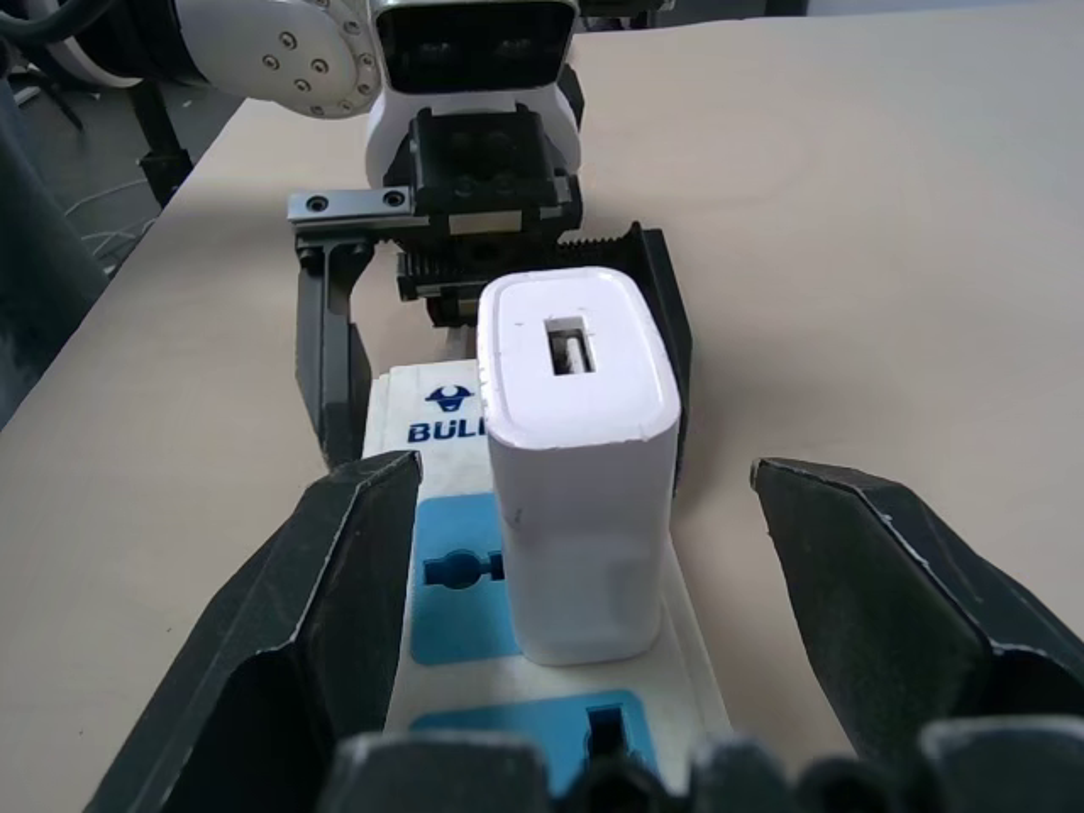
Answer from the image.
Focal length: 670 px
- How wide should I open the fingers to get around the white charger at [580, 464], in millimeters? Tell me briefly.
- To fit around the white charger at [580, 464], the fingers should spread 23 millimeters.
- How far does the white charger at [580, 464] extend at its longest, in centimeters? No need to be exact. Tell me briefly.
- Along its longest axis, the white charger at [580, 464] measures 6 centimeters.
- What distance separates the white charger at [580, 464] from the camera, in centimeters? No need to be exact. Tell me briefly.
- In camera coordinates, the white charger at [580, 464] has a depth of 8 centimeters.
